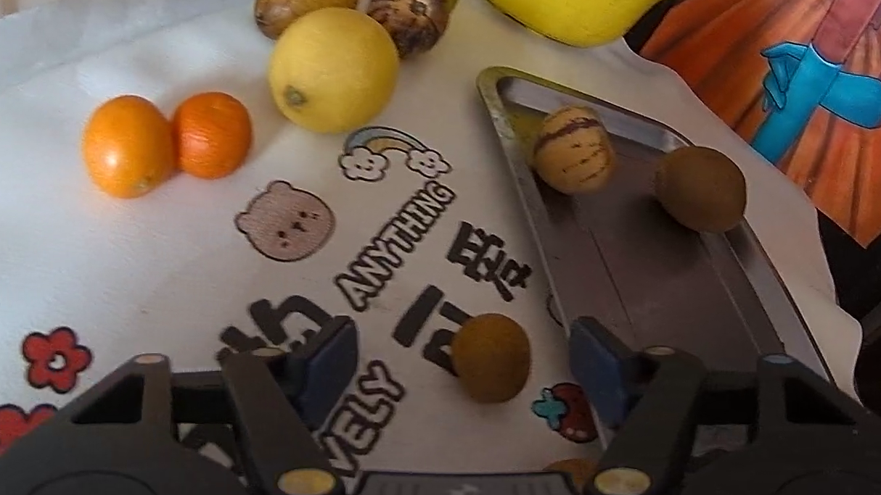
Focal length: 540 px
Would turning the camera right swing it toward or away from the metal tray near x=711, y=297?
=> Toward.
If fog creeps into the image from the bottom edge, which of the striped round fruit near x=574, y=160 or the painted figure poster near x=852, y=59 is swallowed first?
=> The striped round fruit.
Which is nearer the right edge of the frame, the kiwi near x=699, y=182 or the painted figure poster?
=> The painted figure poster.
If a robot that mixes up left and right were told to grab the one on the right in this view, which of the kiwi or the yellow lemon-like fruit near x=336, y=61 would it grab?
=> The yellow lemon-like fruit.
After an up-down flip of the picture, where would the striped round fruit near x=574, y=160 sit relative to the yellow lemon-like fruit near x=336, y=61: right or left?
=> Right.
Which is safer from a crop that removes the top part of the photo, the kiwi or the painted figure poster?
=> The kiwi.
